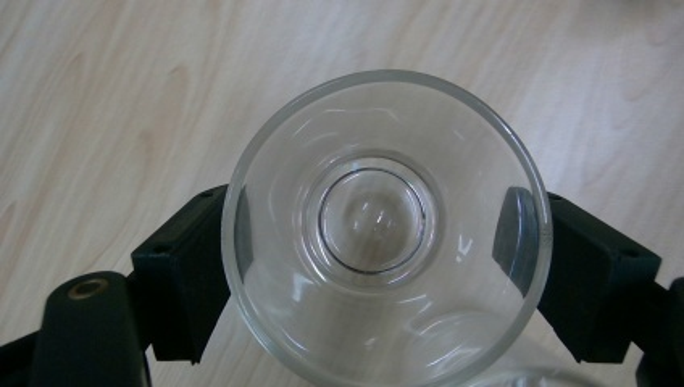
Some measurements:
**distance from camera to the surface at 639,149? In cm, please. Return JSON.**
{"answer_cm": 16.5}

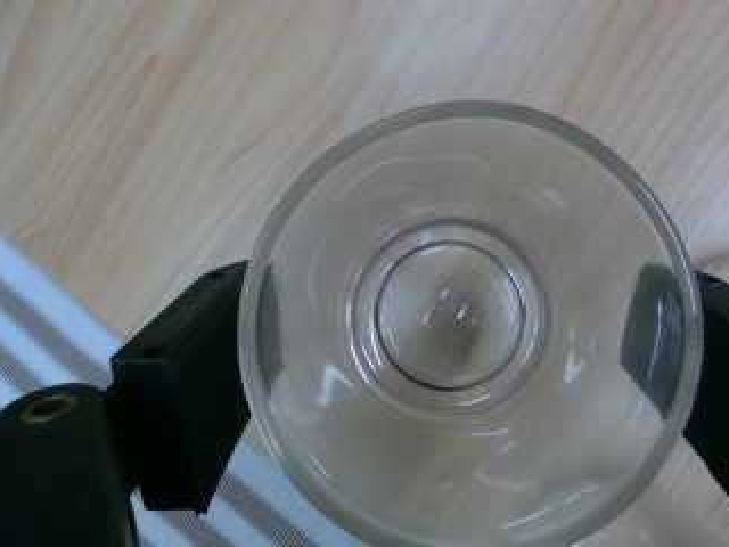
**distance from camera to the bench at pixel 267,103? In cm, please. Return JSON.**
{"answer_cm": 21.3}

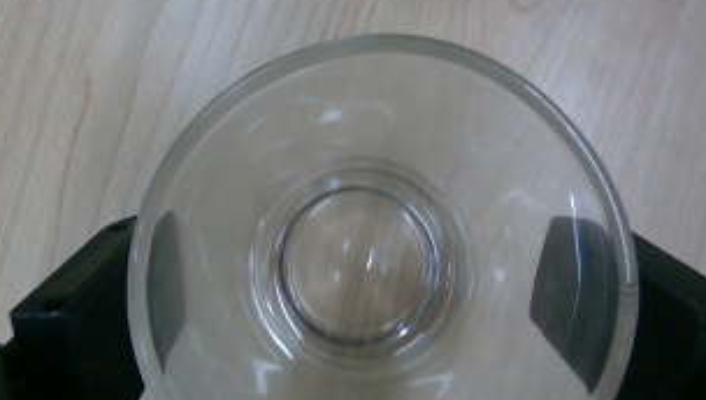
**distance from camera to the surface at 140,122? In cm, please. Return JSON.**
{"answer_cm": 16.1}

